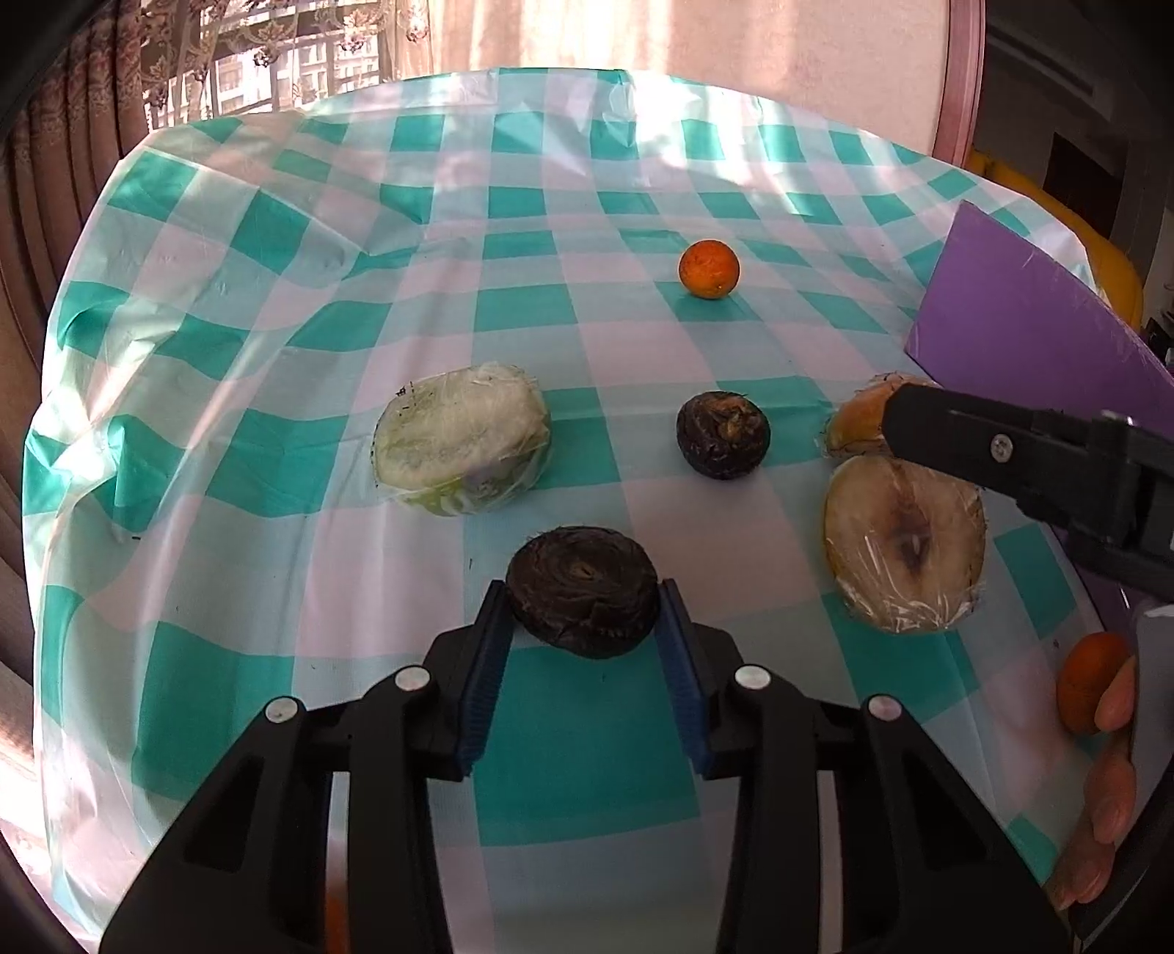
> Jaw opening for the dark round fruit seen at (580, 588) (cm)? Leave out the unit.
3.7
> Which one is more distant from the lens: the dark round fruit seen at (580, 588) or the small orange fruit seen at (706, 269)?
small orange fruit
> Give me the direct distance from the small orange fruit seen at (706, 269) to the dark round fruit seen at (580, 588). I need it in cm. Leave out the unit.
21.6
